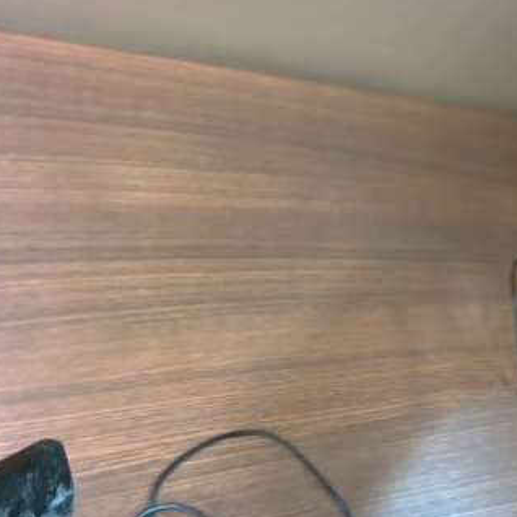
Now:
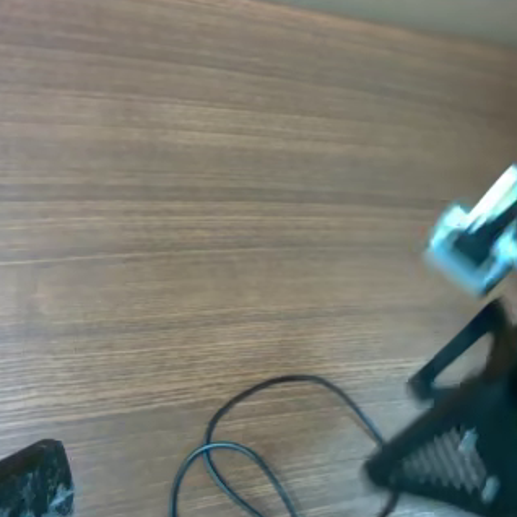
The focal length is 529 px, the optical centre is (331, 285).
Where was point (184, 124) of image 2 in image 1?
[127, 184]
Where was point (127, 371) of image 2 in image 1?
[68, 436]
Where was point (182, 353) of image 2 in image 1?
[126, 414]
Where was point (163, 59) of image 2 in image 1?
[105, 122]
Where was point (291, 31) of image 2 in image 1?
[233, 92]
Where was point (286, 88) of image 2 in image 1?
[229, 147]
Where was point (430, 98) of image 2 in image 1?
[368, 152]
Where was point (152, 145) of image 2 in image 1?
[94, 206]
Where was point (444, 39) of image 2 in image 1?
[380, 96]
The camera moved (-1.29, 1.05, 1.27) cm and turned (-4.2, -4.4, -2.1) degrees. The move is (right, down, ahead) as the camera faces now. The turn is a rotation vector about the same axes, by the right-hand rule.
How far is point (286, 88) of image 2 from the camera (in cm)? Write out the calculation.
In image 1: (229, 147)
Lens distortion: small
Without the rotation = (229, 147) rotated by (4.2, 4.4, 2.1) degrees = (275, 104)
Shift in y = 104 - 88 = 16 px
Pixels from centre = 104 - 285 = -181 px
Depth = (focal length × move down - pixels from centre × move ahead) / shift = (529 × 1.05 - (-181) × 1.27) / 16 = (555.45 - (-229.87)) / 16 = 785.32 / 16 = 49.1 cm
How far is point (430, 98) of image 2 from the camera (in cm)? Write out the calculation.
In image 1: (368, 152)
Lens distortion: small
Without the rotation = (368, 152) rotated by (4.2, 4.4, 2.1) degrees = (416, 111)
Shift in x = 416 - 430 = -14 px
Pixels from centre = 416 - 331 = 85 px
Depth = (focal length × move right - pixels from centre × move ahead) / shift = (529 × (-1.29) - 85 × 1.27) / (-14) = (-682.41 - 107.95) / (-14) = -790.36 / (-14) = 56.5 cm
